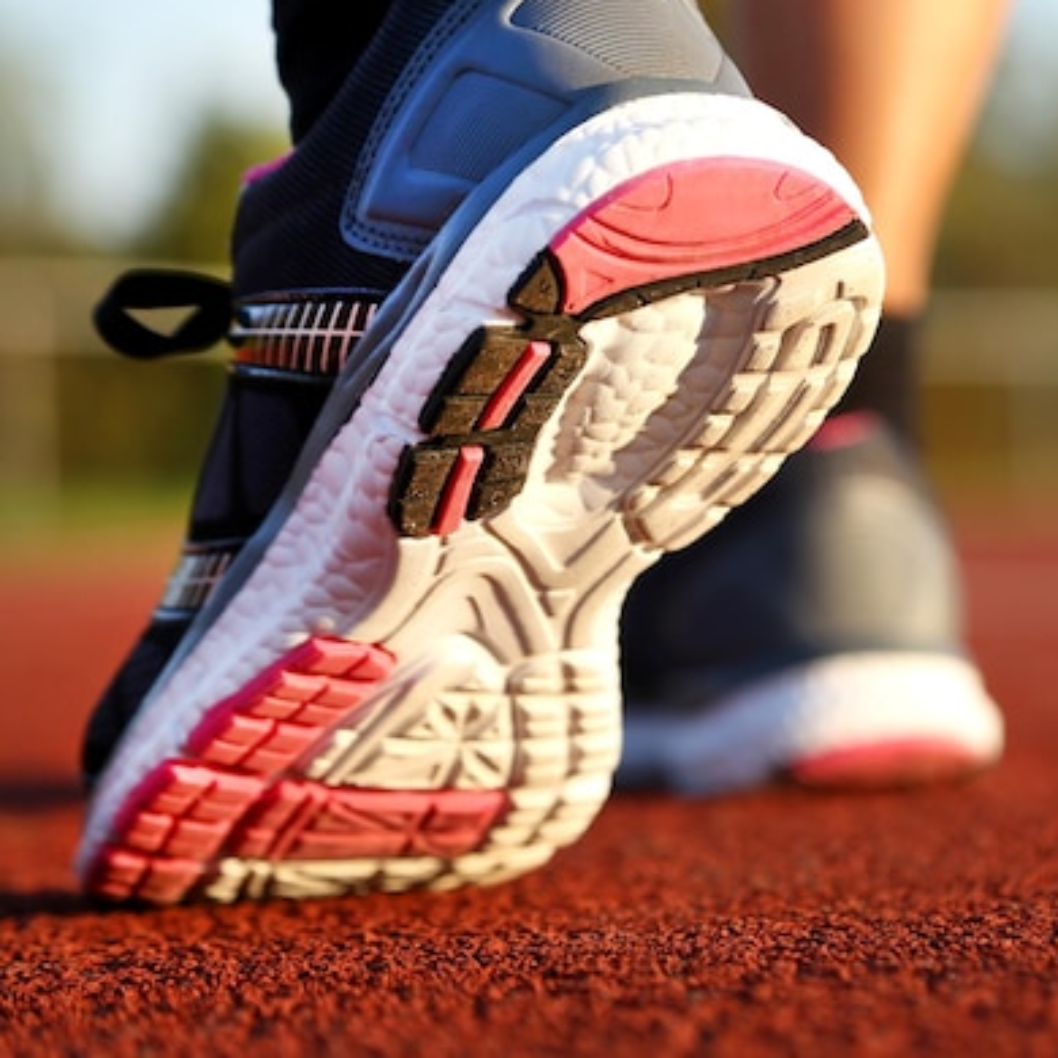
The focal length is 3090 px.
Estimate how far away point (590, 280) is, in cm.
58.0
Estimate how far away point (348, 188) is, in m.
0.633
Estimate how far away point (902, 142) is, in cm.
82.0
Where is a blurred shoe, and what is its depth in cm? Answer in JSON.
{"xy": [809, 636], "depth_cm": 84.3}
